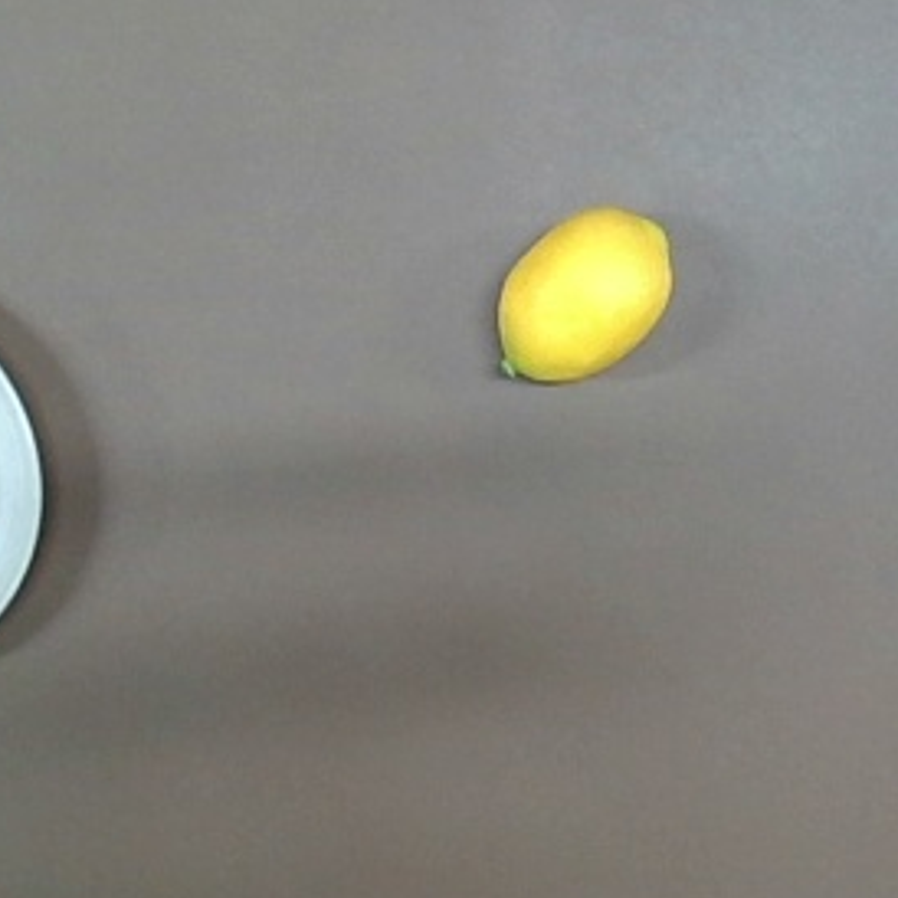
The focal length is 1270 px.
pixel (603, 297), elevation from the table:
0.053 m
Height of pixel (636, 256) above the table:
0.050 m
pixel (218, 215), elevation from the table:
0.000 m
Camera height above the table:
0.595 m
